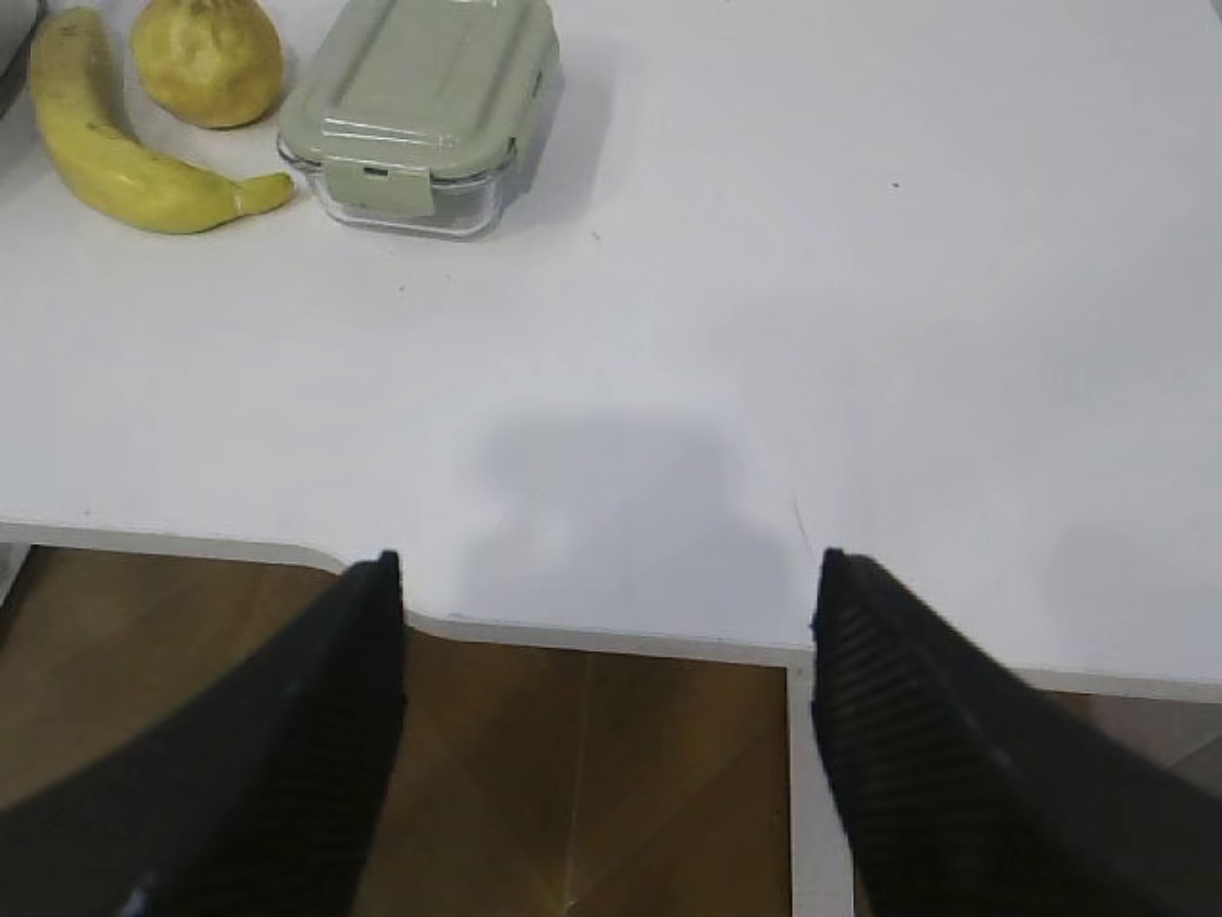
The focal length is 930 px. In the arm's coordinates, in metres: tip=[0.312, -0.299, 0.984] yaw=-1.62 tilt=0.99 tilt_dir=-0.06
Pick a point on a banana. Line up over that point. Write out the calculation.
Banana: at (125, 144)
Spot straight below the gripper: (587, 854)
Error right in the picture: about -0.206 m
Error up in the picture: about 0.292 m
Picture right, in the arm's axes = (cos(yaw), sin(yaw)) = (cos(-1.62), sin(-1.62)) = (-0.049, -0.999)
Picture up, in the arm's axes = (-sin(yaw), cos(yaw)) = (0.999, -0.049)
Move = error right * picture right + error up * picture up = -0.206 * (-0.049, -0.999) + 0.292 * (0.999, -0.049) = (0.302, 0.191) m
Goal = tip + move = (0.312, -0.299) + (0.302, 0.191) = (0.614, -0.108) m
Length of the move = sqrt(0.302^2 + 0.191^2) = 0.357 m
Lined up already (within 0.02 m)? 0.357 >= 0.02, so no
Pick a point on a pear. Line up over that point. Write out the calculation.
Pear: at (207, 58)
Spot straight below the gripper: (587, 854)
Error right in the picture: about -0.177 m
Error up in the picture: about 0.341 m
Picture right, in the arm's axes = (cos(yaw), sin(yaw)) = (cos(-1.62), sin(-1.62)) = (-0.049, -0.999)
Picture up, in the arm's axes = (-sin(yaw), cos(yaw)) = (0.999, -0.049)
Move = error right * picture right + error up * picture up = -0.177 * (-0.049, -0.999) + 0.341 * (0.999, -0.049) = (0.349, 0.160) m
Goal = tip + move = (0.312, -0.299) + (0.349, 0.160) = (0.661, -0.139) m
Length of the move = sqrt(0.349^2 + 0.160^2) = 0.384 m
Lined up already (within 0.02 m)? 0.384 >= 0.02, so no
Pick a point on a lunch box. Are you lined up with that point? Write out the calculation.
Lunch box: at (422, 106)
Spot straight below the gripper: (587, 854)
Error right in the picture: about -0.070 m
Error up in the picture: about 0.288 m
Picture right, in the arm's axes = (cos(yaw), sin(yaw)) = (cos(-1.62), sin(-1.62)) = (-0.049, -0.999)
Picture up, in the arm's axes = (-sin(yaw), cos(yaw)) = (0.999, -0.049)
Move = error right * picture right + error up * picture up = -0.070 * (-0.049, -0.999) + 0.288 * (0.999, -0.049) = (0.291, 0.056) m
Goal = tip + move = (0.312, -0.299) + (0.291, 0.056) = (0.603, -0.243) m
Length of the move = sqrt(0.291^2 + 0.056^2) = 0.296 m
Lined up (within 0.02 m)? 0.296 >= 0.02, so no
